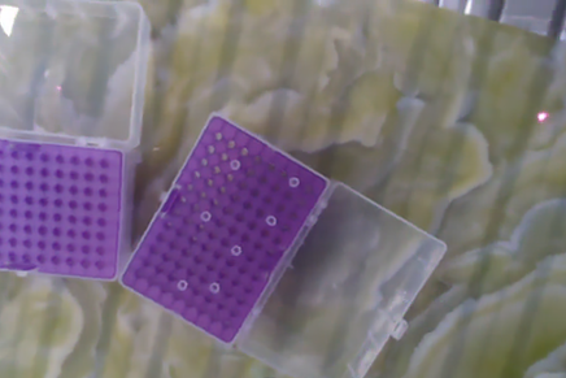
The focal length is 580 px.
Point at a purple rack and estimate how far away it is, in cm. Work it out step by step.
Position in the image: (225, 229)
Endpoints: (178, 314), (272, 148)
Apparent size = √((272 - 178)² + (314 - 148)²) = 191 px
Actual size ≈ 11.8 cm
Depth = focal length × actual size / apparent size = 580 × 11.8 / 191 = 35.8 cm
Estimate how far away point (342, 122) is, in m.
0.39
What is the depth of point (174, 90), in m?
0.39
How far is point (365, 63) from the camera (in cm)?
38.0
